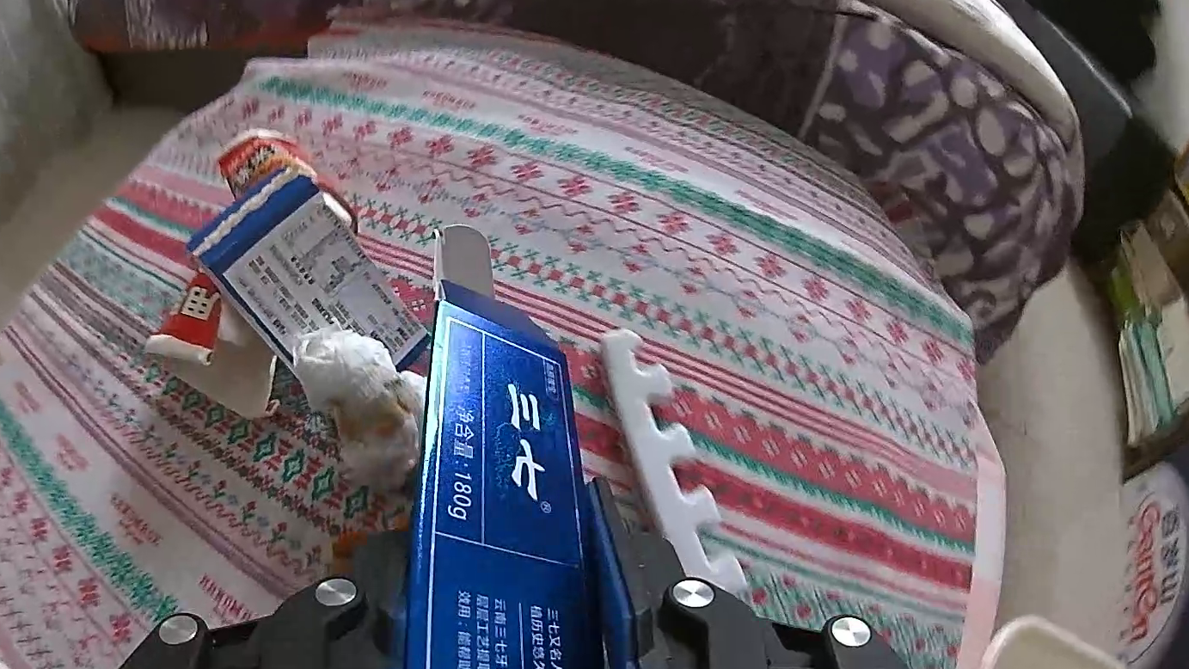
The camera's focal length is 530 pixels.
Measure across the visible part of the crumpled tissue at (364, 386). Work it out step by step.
True span ≈ 6.4 cm
Edges: (338, 328), (407, 480)
Span in the image = √((407 − 338)² + (480 − 328)²) = 167 px
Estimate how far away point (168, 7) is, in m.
0.557
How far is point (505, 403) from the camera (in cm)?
11.6
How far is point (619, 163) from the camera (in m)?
0.284
